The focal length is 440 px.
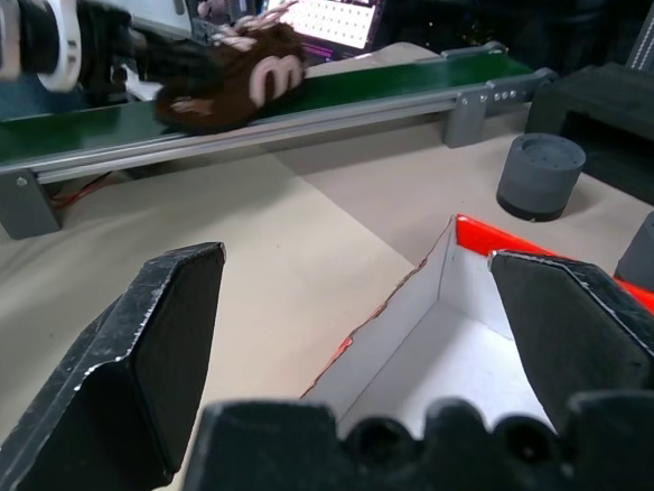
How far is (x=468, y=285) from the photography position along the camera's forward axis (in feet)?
0.992

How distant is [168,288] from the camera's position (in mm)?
70

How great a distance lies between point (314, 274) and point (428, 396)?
0.461 ft

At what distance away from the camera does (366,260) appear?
0.384 m

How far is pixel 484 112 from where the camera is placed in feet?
1.592

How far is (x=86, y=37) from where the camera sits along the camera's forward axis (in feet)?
0.984

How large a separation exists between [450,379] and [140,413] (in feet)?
0.842

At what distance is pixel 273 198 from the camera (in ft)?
1.492

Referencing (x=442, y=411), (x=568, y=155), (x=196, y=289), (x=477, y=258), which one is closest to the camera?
(x=442, y=411)

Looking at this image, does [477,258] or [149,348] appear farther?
[477,258]

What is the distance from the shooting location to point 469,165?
0.493 meters

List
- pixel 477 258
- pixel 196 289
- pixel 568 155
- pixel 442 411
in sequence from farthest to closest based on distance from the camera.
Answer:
pixel 568 155, pixel 477 258, pixel 196 289, pixel 442 411

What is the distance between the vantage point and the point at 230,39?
387 mm

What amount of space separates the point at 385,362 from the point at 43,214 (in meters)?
0.321

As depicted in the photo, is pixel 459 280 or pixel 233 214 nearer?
pixel 459 280

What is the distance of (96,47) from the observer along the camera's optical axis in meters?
0.307

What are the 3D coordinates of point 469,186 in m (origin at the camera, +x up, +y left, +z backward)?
(0.062, -0.150, -0.463)

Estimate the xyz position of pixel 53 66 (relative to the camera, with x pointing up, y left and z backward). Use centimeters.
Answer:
(12.1, 18.6, -29.5)

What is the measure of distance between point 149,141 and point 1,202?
132 mm

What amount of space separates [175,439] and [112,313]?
2.2 cm

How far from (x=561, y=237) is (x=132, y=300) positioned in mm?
411

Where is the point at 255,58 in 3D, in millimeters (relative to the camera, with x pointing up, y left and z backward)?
(167, 63, -390)
